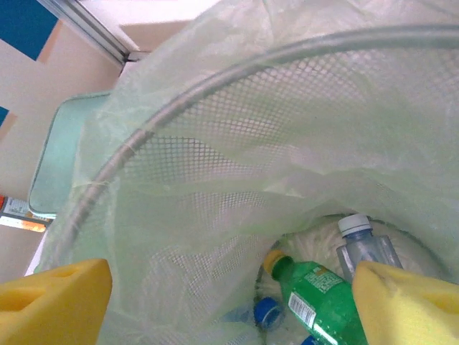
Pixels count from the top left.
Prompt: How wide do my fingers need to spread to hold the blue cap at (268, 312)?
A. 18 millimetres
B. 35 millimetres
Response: B. 35 millimetres

